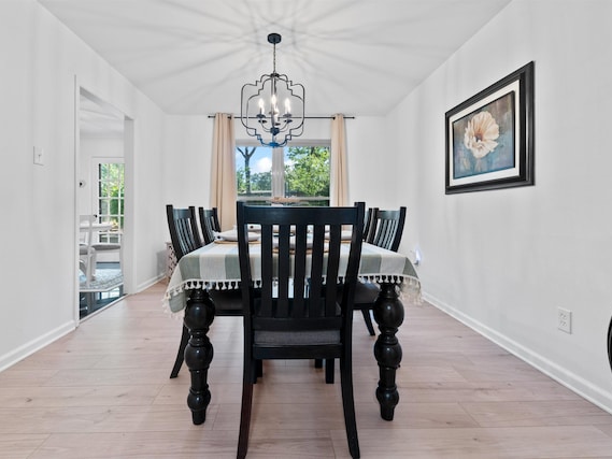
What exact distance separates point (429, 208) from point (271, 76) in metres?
2.02

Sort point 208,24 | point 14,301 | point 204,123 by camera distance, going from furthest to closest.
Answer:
point 204,123 → point 208,24 → point 14,301

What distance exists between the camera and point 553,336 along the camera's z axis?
6.14 feet

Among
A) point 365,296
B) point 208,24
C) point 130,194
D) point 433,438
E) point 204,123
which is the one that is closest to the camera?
point 433,438

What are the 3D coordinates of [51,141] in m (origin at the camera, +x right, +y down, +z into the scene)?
(-1.80, -0.62, 2.20)

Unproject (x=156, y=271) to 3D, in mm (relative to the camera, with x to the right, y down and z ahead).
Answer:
(-1945, 544, 4097)

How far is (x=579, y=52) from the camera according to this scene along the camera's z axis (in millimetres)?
1709

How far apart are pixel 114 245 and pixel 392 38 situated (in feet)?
13.0

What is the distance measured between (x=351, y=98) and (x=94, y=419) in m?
3.89

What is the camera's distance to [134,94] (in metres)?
3.49

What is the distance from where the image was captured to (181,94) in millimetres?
3749

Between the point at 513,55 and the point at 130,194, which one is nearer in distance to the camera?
the point at 513,55

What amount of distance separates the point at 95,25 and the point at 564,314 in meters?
3.64

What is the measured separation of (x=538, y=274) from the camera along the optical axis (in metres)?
1.99

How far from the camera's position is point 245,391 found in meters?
1.18

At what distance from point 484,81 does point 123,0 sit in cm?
263

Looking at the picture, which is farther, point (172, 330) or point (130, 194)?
point (130, 194)

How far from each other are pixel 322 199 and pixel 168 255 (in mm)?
2348

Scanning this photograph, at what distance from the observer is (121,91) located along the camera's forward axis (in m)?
3.18

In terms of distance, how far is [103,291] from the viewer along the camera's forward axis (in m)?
3.55

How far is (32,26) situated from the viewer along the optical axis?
6.68 ft

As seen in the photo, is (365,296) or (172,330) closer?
(365,296)

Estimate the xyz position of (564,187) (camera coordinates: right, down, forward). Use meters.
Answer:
(1.39, -0.23, 1.81)
